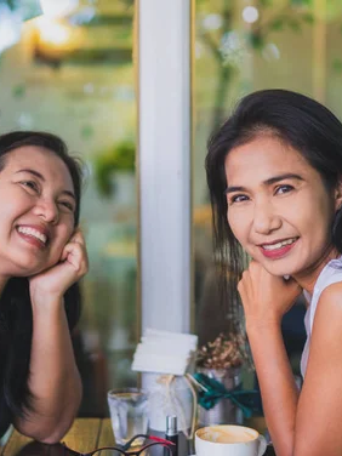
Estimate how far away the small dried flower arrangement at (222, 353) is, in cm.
177.8
